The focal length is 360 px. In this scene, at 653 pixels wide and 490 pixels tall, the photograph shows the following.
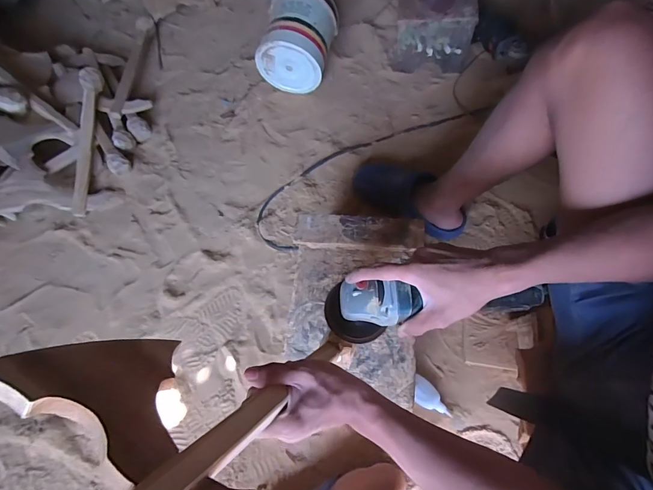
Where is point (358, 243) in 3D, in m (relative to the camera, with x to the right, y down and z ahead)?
(0.059, -0.004, 0.641)

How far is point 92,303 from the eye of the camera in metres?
0.825

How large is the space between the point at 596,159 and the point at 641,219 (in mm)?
84

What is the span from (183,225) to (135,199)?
149 mm

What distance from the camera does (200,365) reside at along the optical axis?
75.1 centimetres

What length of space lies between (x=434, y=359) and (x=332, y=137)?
0.599 m

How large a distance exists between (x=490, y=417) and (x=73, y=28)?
1.525 m

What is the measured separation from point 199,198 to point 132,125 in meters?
0.279

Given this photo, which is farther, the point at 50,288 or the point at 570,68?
the point at 50,288

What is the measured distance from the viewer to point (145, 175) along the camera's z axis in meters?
0.940

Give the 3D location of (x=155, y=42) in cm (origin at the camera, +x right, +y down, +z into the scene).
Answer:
(-50.2, -59.7, 107.3)

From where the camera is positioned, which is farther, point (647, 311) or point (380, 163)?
point (380, 163)

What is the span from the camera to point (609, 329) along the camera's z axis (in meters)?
0.400

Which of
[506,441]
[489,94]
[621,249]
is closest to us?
[621,249]

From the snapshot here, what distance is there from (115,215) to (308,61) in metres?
0.611

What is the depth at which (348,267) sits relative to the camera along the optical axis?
63.5 centimetres

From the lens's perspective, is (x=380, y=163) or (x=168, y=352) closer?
(x=168, y=352)

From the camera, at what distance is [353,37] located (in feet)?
3.494

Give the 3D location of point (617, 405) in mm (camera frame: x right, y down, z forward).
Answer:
(307, 169, 367)

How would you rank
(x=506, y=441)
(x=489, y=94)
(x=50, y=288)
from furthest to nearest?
(x=489, y=94)
(x=50, y=288)
(x=506, y=441)

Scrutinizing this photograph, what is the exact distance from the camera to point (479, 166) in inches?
22.32

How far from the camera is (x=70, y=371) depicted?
0.298 metres

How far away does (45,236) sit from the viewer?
2.941ft
